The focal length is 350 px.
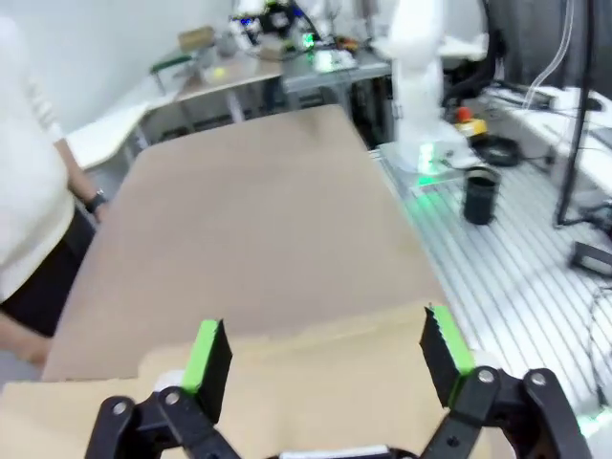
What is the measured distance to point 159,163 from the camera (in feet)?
2.690

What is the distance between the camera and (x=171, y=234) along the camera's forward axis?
588mm

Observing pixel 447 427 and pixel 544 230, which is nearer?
pixel 447 427

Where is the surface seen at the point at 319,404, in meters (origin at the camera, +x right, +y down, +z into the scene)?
(0.014, 0.174, 0.328)

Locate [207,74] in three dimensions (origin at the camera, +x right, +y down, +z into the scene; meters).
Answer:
(-0.529, -0.868, 1.692)

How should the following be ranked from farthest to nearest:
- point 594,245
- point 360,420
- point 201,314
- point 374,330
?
1. point 594,245
2. point 201,314
3. point 374,330
4. point 360,420

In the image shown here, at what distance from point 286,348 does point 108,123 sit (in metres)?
1.356

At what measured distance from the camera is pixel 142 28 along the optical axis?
8.380 ft

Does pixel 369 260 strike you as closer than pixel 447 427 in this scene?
No

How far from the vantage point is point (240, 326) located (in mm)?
420

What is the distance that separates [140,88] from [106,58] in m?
0.680

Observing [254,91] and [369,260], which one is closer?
[369,260]

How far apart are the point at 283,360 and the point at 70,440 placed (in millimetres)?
248

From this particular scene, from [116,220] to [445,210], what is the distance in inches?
28.06

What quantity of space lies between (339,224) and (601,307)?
0.515 m

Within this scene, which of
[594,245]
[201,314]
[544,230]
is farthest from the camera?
[544,230]

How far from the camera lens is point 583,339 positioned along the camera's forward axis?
0.429 metres

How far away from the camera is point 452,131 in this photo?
792 millimetres

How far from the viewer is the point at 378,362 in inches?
13.92

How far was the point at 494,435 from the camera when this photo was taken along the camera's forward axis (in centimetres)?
26.1

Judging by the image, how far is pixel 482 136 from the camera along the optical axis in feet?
2.857

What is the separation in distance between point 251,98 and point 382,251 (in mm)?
2461

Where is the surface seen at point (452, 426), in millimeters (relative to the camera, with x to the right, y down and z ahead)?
(37, 48, 72)
